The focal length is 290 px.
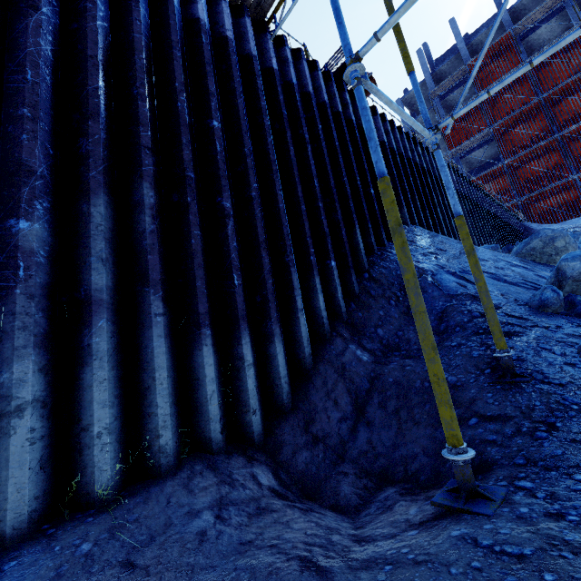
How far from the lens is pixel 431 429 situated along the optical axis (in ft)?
9.02

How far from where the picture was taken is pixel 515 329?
3.58 metres

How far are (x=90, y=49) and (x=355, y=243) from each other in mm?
4756

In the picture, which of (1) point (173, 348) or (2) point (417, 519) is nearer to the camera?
(2) point (417, 519)

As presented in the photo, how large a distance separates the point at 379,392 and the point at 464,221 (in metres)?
2.15

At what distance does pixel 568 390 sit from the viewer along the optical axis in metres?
2.41

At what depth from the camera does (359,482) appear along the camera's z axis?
8.83ft

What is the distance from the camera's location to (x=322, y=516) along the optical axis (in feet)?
7.09

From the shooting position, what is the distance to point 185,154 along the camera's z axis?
3746mm

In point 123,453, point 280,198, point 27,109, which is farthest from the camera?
point 280,198

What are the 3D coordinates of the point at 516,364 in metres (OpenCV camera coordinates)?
(2.27, 0.74, 2.91)

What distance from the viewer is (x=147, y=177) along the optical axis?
131 inches

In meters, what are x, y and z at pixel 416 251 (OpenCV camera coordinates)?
(2.76, -0.87, 6.39)

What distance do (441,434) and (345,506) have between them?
3.49 ft

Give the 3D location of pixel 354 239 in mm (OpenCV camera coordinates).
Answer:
(1295, -1038, 5879)

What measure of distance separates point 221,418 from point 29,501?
1533 mm

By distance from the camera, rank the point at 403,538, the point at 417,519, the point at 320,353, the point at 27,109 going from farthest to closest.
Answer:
the point at 320,353 > the point at 27,109 > the point at 417,519 > the point at 403,538

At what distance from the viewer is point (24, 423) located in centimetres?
215

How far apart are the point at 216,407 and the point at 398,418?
6.41 ft

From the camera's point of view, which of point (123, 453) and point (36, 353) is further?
point (123, 453)

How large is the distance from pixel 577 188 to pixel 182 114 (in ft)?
107

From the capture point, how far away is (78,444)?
237 cm

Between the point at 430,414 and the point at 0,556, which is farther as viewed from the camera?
the point at 430,414
